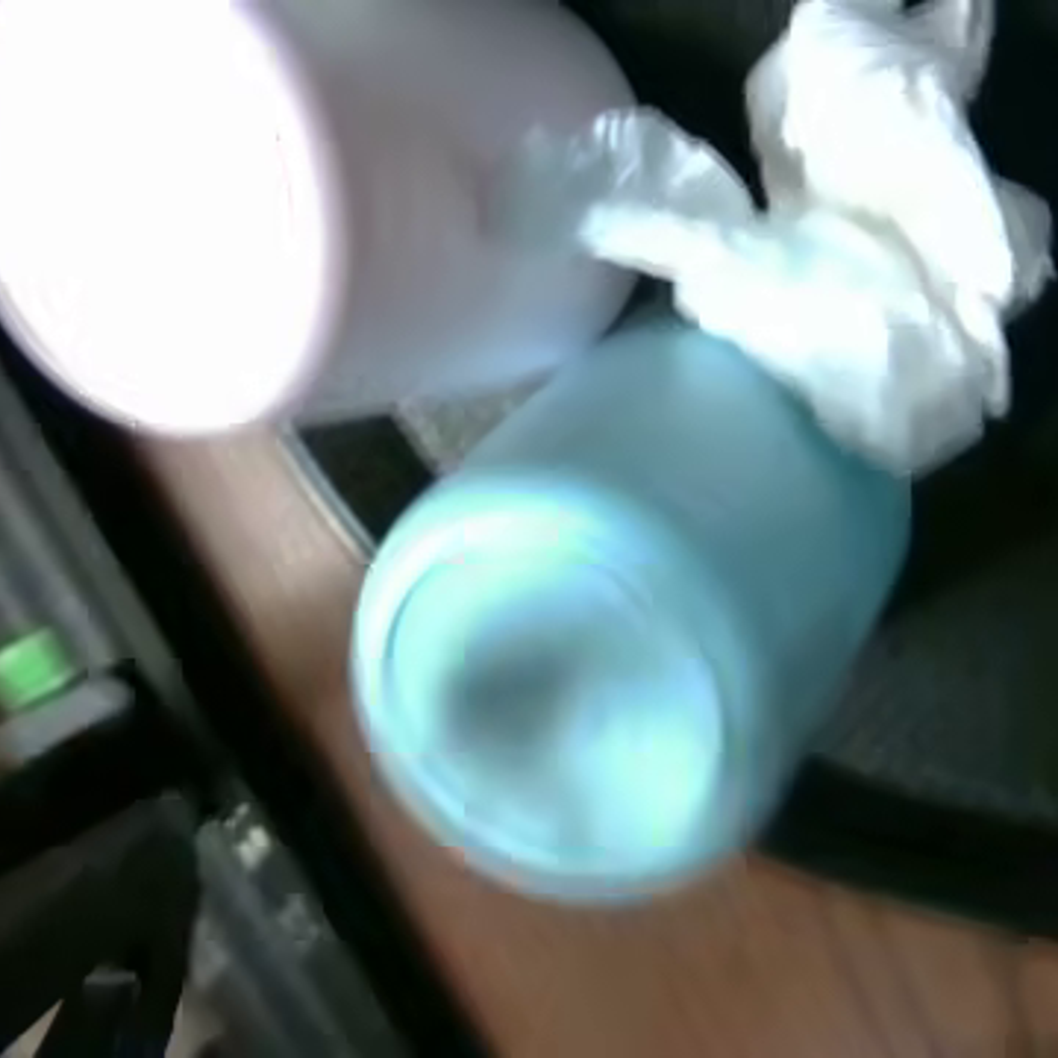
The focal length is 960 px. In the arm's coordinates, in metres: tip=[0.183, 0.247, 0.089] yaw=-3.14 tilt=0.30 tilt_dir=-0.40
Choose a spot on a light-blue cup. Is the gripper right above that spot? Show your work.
Light-blue cup: pixel (592, 648)
Going straight down, the gripper lands at: (679, 790)
Error right in the picture ≈ -0.011 m
Error up in the picture ≈ 0.015 m
Picture right, in the arm's axes = (cos(yaw), sin(yaw)) = (cos(-3.14), sin(-3.14)) = (-1.000, -0.002)
Picture up, in the arm's axes = (-sin(yaw), cos(yaw)) = (0.002, -1.000)
Move = error right × picture right + error up × picture up = -0.011 × (-1.000, -0.002) + 0.015 × (0.002, -1.000) = (0.011, -0.015) m
Goal = tip + move = (0.183, 0.247) + (0.011, -0.015) = (0.194, 0.232) m
Length of the move = √(0.011² + (-0.015)²) = 0.019 m
Lined up (within 0.02 m)? 0.019 < 0.02, so yes
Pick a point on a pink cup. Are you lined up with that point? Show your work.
Pink cup: pixel (154, 204)
Going straight down, the gripper lands at: (679, 790)
Error right in the picture ≈ -0.063 m
Error up in the picture ≈ 0.063 m
Picture right, in the arm's axes = (cos(yaw), sin(yaw)) = (cos(-3.14), sin(-3.14)) = (-1.000, -0.002)
Picture up, in the arm's axes = (-sin(yaw), cos(yaw)) = (0.002, -1.000)
Move = error right × picture right + error up × picture up = -0.063 × (-1.000, -0.002) + 0.063 × (0.002, -1.000) = (0.063, -0.063) m
Goal = tip + move = (0.183, 0.247) + (0.063, -0.063) = (0.246, 0.184) m
Length of the move = √(0.063² + (-0.063)²) = 0.089 m
Lined up (within 0.02 m)? 0.089 ≥ 0.02, so no
